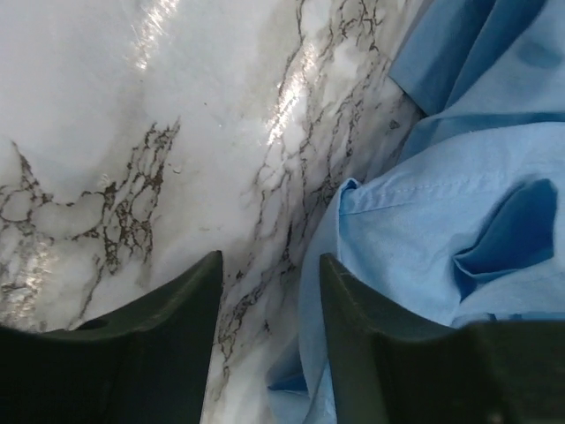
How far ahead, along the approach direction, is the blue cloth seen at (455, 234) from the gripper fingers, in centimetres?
Estimated 1.4 cm.
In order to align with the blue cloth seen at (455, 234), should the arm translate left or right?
Easy: right.
